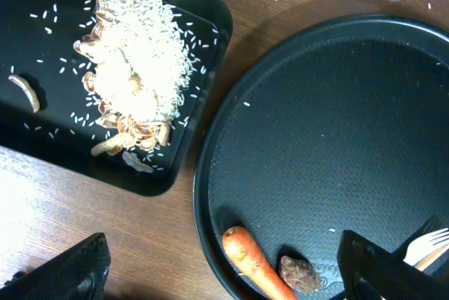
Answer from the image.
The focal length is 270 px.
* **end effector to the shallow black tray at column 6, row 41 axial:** 203 millimetres
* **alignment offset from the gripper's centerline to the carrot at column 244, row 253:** right: 20 millimetres; down: 143 millimetres
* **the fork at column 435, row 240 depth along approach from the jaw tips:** 172 millimetres
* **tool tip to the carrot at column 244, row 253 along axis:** 130 millimetres
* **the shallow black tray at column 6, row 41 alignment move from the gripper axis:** left: 210 millimetres; up: 53 millimetres
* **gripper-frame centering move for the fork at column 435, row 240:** right: 252 millimetres; down: 167 millimetres
